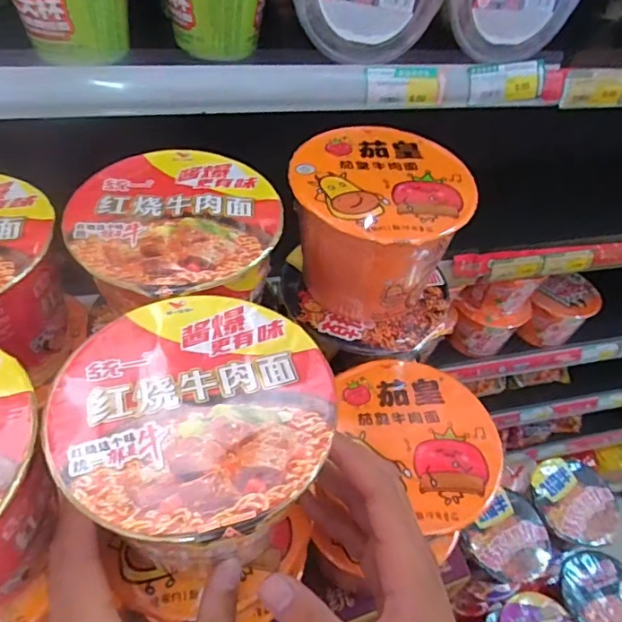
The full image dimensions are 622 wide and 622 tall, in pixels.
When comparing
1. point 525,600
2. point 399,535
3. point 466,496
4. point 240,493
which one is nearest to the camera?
point 240,493

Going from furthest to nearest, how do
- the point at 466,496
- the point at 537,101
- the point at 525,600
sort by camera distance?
the point at 525,600, the point at 537,101, the point at 466,496

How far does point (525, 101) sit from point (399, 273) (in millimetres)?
337

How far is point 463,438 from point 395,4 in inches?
15.79

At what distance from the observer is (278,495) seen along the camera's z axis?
217 millimetres

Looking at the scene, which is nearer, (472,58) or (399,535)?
(399,535)

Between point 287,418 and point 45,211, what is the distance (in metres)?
0.209

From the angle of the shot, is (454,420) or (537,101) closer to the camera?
(454,420)

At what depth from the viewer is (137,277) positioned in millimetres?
293

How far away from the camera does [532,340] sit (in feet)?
3.249

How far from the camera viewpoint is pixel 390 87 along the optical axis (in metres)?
0.526

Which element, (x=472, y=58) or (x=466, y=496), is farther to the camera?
(x=472, y=58)

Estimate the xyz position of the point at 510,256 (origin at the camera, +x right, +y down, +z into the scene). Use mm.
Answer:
(295, -80, 758)

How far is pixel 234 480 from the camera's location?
22.1 centimetres

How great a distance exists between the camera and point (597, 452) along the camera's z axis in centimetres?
143.1

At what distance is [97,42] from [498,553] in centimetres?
81.9

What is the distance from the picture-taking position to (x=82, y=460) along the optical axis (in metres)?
0.220

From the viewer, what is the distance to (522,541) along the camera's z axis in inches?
30.70

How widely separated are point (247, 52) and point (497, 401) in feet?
3.589

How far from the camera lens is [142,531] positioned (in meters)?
0.201

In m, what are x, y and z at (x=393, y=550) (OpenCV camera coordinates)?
(0.041, 0.118, 0.250)

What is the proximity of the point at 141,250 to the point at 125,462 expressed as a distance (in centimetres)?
13.5

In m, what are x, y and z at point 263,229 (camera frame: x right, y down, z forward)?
(-0.030, -0.052, 0.328)
